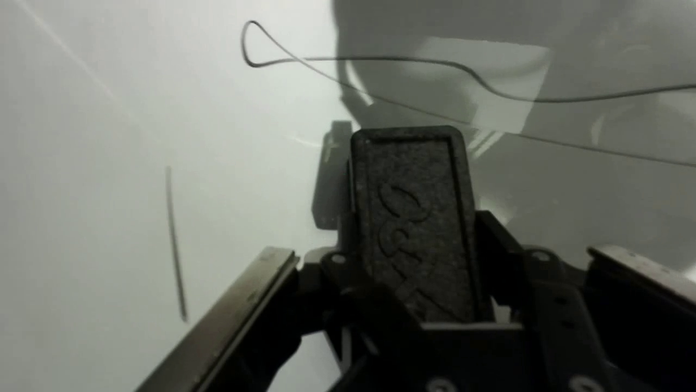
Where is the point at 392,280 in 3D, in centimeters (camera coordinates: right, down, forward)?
(1.7, 3.1, 14.7)

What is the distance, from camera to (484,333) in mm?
94

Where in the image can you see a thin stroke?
(175, 245)

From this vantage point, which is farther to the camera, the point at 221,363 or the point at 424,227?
the point at 424,227

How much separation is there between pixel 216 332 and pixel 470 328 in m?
0.059

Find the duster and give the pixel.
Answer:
[410,179]

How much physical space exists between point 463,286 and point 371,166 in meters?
0.060

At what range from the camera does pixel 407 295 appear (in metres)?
0.145

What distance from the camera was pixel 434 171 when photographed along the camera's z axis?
0.167 meters

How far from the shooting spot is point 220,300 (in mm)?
102

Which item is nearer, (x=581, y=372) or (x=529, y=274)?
(x=581, y=372)

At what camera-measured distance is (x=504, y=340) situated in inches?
3.62

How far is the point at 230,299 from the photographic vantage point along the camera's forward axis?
0.335 ft

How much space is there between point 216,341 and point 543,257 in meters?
0.098

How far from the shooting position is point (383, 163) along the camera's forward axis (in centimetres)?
16.8

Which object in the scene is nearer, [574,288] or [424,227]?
[574,288]

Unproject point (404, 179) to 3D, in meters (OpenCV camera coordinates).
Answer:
(0.024, -0.007, 0.165)

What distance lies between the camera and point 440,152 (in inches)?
6.72

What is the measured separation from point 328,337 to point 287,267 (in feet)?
0.086
